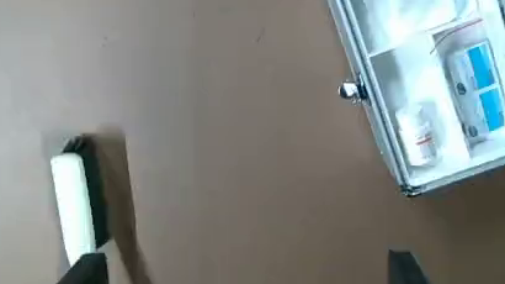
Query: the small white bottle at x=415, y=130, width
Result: About 0.034 m, judging by the image.
